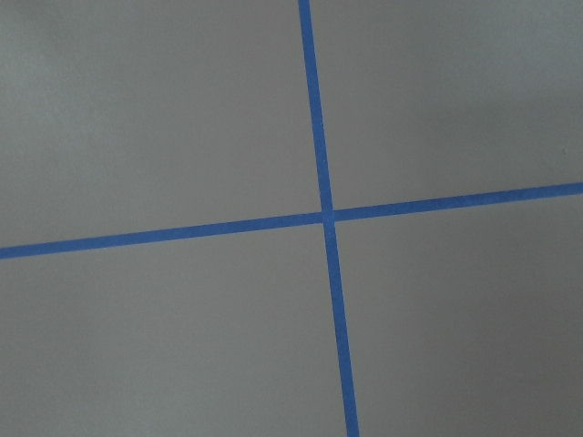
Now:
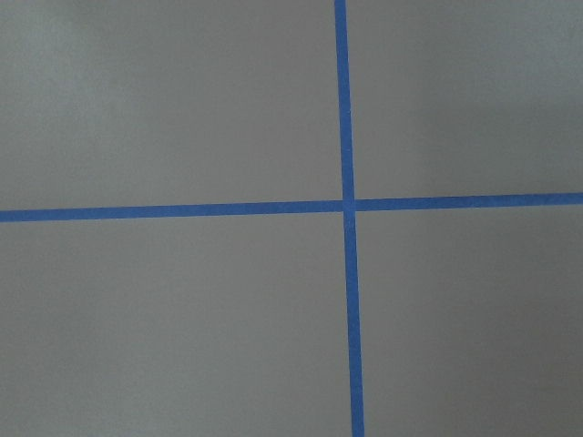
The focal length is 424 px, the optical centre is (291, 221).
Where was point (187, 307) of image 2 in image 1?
[178, 327]
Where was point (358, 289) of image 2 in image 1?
[343, 298]
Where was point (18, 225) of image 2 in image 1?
[9, 260]
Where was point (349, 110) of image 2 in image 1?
[321, 122]
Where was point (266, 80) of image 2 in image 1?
[238, 99]
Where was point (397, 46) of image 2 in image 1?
[364, 55]
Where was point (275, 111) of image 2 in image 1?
[249, 129]
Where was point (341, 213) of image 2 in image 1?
[320, 225]
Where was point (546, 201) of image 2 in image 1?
[521, 197]
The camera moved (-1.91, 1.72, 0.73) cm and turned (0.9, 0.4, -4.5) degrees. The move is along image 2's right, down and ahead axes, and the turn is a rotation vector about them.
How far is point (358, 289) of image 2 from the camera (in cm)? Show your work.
Same point in image 1: (343, 298)
Lens distortion: small
Corrected for the turn = (343, 298) rotated by (-0.9, -0.4, 4.5) degrees = (334, 309)
Parallax in x = 334 - 358 = -24 px
Pixels from centre = 334 - 291 = 43 px
Depth = (focal length * move right - pixels from centre * move ahead) / parallax = (424 * (-1.91) - 43 * 0.73) / (-24) = (-809.84 - 31.39) / (-24) = -841.23 / (-24) = 35.1 cm
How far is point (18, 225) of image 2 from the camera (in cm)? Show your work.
Same point in image 1: (9, 260)
Lens distortion: small
Corrected for the turn = (9, 260) rotated by (-0.9, -0.4, 4.5) degrees = (2, 244)
Parallax in y = 244 - 225 = 19 px
Pixels from centre = 244 - 221 = 23 px
Depth = (focal length * move down - pixels from centre * move ahead) / parallax = (424 * 1.72 - 23 * 0.73) / 19 = (729.28 - 16.79) / 19 = 712.49 / 19 = 37.5 cm
